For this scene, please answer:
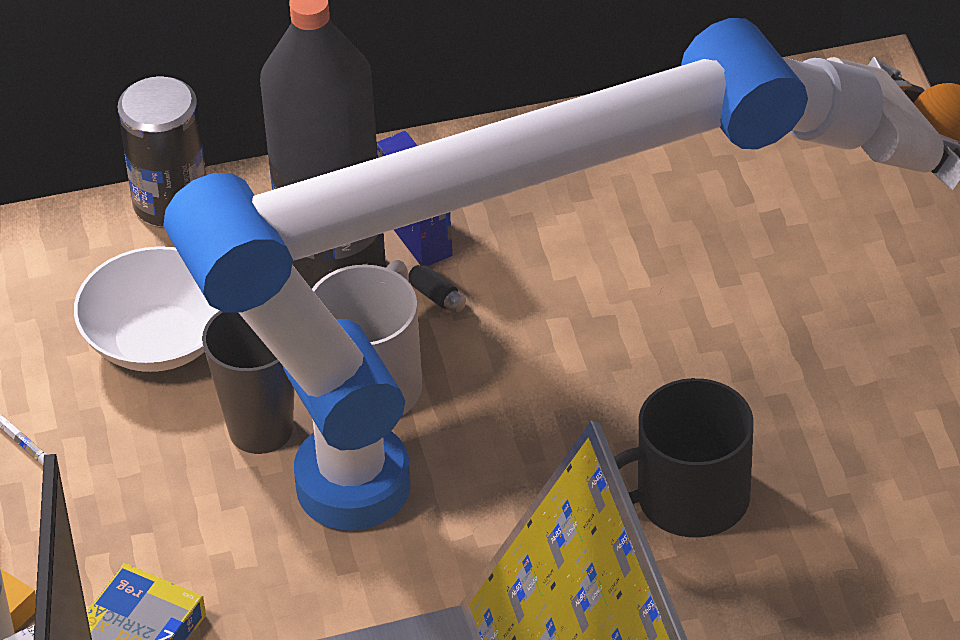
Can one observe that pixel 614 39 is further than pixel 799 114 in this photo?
Yes

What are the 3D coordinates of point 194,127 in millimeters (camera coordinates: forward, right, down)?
(2793, -238, -161)

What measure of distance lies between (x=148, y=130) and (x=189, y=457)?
28.4cm

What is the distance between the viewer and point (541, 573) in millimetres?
2467

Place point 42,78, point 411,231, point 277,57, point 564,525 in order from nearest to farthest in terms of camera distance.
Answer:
point 564,525, point 277,57, point 411,231, point 42,78

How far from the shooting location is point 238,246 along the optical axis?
234.9 centimetres

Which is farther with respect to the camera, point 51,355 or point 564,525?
point 51,355

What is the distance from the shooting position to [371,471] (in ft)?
8.551

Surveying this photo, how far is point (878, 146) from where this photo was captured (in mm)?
2594

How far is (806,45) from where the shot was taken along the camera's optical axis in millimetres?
3256

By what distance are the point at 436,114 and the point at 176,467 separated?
0.648 metres

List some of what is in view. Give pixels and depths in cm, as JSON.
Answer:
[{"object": "cup", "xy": [248, 385], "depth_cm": 260.7}, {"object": "plug", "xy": [436, 288], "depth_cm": 277.2}]

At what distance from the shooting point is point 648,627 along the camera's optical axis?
2340 millimetres

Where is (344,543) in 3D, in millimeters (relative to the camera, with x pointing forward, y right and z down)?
(2617, -106, 175)

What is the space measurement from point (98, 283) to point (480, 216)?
33.3 centimetres

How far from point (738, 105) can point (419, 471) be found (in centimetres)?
40.7

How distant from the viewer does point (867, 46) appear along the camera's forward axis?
2983mm

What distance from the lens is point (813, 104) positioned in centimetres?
255.3
